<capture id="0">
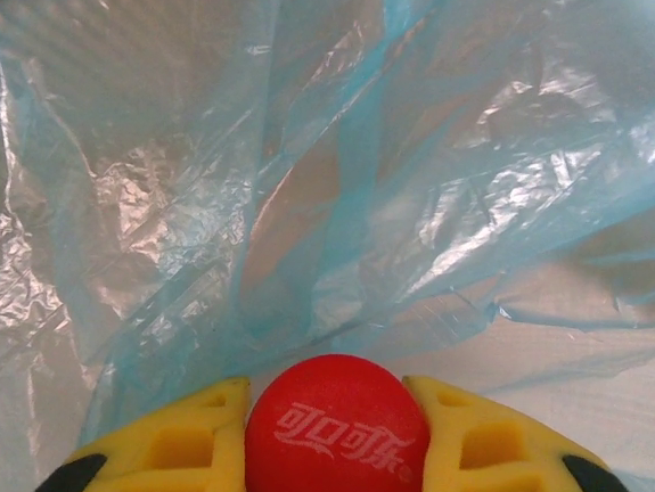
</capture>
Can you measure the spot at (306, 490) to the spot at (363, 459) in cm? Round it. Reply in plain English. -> The distance is about 1 cm.
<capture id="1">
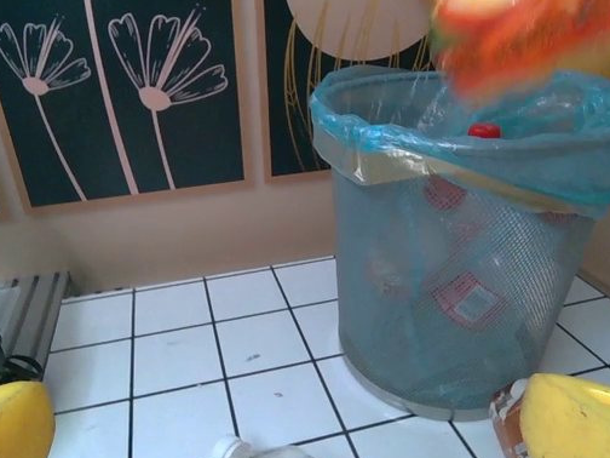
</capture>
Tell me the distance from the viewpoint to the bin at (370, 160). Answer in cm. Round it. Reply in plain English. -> Close to 36 cm.
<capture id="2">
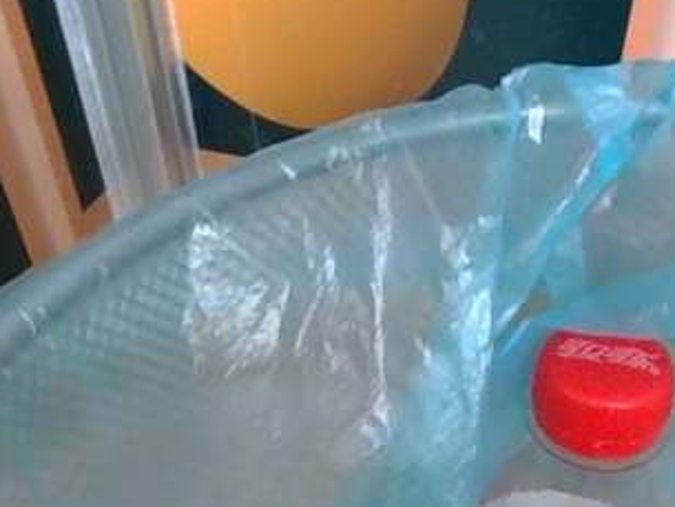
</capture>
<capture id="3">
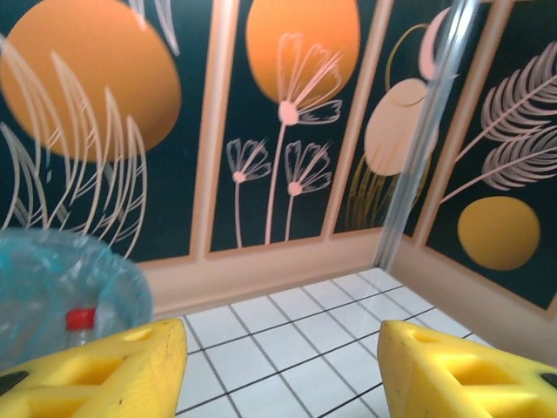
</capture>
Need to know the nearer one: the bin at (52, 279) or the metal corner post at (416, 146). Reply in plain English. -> The bin sits closer.
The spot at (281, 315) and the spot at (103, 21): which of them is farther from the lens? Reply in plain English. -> I'd go with the spot at (281, 315).
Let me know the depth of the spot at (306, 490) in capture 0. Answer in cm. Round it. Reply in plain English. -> Looks like 6 cm.
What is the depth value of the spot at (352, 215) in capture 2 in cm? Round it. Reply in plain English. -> Maybe 19 cm.
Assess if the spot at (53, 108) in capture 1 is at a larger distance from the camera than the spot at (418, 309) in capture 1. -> yes
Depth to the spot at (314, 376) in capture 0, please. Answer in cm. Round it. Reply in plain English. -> About 7 cm from the camera.
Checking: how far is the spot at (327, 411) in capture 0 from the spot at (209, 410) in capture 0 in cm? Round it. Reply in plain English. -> Around 2 cm, point to point.
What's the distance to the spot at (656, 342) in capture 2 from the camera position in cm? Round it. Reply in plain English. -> The spot at (656, 342) in capture 2 sits about 19 cm away.
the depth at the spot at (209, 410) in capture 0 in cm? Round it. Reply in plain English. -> 8 cm or so.
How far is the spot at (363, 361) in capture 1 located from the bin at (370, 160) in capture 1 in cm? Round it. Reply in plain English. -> Somewhere around 23 cm.
